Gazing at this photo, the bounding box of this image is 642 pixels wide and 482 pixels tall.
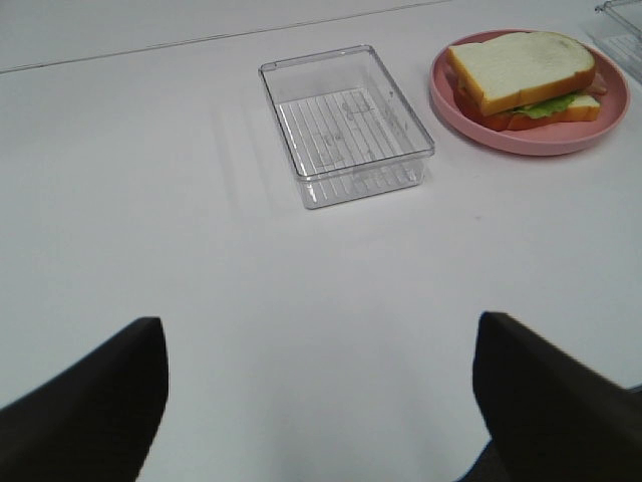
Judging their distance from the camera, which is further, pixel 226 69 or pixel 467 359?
pixel 226 69

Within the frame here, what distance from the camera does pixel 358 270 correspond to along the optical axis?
428mm

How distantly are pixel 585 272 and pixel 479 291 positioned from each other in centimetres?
9.3

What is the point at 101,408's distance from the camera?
0.087 metres

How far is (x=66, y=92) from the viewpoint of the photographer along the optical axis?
1.995 feet

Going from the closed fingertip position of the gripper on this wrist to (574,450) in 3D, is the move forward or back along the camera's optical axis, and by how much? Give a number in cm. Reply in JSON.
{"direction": "back", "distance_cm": 4.1}

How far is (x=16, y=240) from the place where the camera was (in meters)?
0.460

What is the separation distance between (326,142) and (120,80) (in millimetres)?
283

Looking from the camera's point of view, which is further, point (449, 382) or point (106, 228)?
point (106, 228)

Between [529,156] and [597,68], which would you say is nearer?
[529,156]

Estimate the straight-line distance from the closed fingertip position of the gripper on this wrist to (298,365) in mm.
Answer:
265

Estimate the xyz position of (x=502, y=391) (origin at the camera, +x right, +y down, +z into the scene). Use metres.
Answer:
(0.039, 0.036, 0.106)

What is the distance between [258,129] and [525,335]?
1.578 ft

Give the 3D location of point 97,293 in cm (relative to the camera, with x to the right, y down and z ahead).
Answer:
(-18.6, 6.3, 41.9)

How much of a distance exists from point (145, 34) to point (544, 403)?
726mm

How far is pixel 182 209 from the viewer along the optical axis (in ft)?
1.573

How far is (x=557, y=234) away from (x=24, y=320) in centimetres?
45.9

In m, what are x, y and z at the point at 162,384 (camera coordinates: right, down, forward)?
(-0.037, 0.039, 0.116)

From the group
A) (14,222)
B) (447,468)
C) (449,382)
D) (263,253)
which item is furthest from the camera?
(14,222)

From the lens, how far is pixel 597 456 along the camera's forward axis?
0.073 metres

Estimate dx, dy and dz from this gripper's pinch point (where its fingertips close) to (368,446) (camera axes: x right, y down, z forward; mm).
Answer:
(33, 121, 214)

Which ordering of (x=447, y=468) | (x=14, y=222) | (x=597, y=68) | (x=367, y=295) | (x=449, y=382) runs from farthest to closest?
(x=597, y=68)
(x=14, y=222)
(x=367, y=295)
(x=449, y=382)
(x=447, y=468)

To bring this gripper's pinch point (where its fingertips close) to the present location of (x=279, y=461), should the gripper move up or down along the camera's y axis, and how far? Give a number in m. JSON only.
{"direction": "down", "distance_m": 0.129}

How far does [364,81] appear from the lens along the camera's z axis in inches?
23.32

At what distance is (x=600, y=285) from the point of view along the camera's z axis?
411mm

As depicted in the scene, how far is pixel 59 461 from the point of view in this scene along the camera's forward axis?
0.073 m
